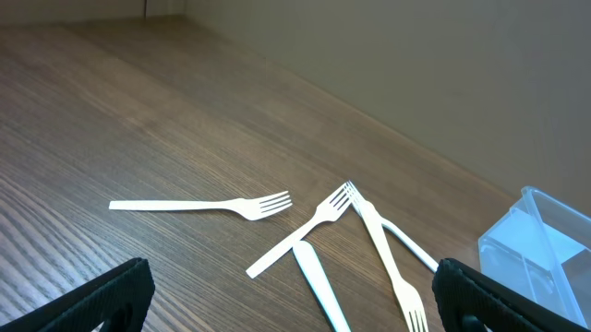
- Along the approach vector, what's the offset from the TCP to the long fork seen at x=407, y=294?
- 138 mm
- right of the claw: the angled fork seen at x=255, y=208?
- no
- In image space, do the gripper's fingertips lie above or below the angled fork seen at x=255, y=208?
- below
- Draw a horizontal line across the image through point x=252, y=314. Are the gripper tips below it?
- no
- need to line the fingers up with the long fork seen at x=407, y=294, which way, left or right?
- right
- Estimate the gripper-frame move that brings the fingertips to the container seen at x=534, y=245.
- 249 mm right, 138 mm down and 171 mm forward
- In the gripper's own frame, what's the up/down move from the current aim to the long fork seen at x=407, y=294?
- 171 mm down
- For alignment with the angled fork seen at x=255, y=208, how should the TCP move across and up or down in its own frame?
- 43 mm left and 108 mm down
